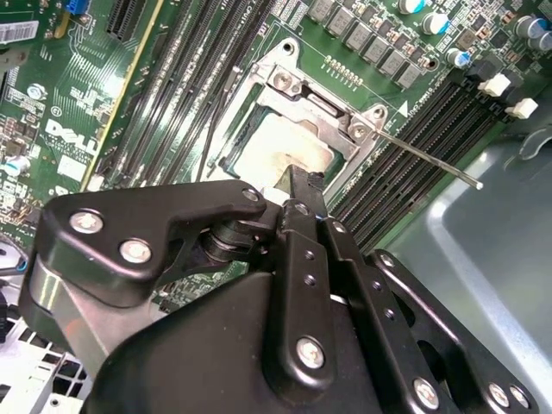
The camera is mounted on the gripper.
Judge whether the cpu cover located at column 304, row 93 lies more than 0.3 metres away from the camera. No
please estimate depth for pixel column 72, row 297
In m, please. 0.065 metres
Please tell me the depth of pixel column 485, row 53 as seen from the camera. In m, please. 0.159 metres
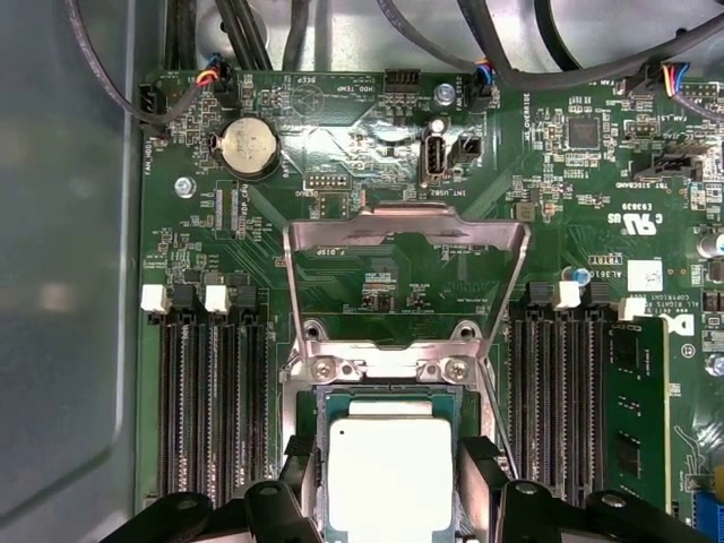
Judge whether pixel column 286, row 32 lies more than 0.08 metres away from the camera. Yes
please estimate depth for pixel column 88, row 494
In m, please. 0.135 metres
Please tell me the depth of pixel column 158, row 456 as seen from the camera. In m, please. 0.156 metres
